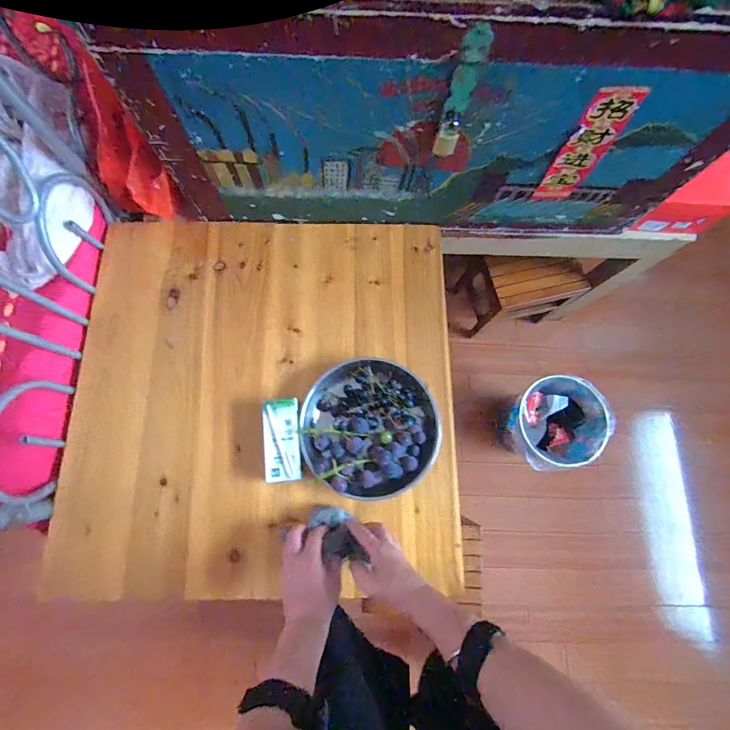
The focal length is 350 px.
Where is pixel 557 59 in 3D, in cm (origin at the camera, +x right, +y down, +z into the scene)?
(23.0, -36.6, 42.3)

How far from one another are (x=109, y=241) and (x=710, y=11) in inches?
36.31

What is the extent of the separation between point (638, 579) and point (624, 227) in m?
1.16

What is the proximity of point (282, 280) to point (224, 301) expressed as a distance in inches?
4.51

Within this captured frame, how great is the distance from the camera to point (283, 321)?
0.65 m

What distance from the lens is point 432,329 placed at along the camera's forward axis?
655 millimetres

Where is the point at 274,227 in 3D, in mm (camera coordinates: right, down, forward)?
(-178, -270, 694)

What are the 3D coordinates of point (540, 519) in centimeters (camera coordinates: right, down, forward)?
(66.2, 58.1, 132.5)

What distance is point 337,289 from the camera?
0.67m

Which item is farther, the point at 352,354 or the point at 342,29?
the point at 352,354

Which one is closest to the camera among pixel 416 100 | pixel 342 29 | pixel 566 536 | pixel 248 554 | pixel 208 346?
pixel 342 29

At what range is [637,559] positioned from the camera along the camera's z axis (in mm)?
1194

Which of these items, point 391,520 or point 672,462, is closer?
point 391,520

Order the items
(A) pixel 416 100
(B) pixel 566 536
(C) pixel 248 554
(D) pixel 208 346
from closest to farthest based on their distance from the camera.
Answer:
(A) pixel 416 100 → (C) pixel 248 554 → (D) pixel 208 346 → (B) pixel 566 536

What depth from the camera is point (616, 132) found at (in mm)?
512

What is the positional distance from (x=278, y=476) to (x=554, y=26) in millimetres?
667

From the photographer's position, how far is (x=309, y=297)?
669 millimetres

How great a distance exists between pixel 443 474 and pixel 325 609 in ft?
0.86

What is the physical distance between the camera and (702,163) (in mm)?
574

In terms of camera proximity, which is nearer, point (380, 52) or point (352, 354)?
point (380, 52)

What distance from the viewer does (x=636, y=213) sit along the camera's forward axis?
0.69 m

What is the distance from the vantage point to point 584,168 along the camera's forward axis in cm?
57.9

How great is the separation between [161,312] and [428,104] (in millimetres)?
561
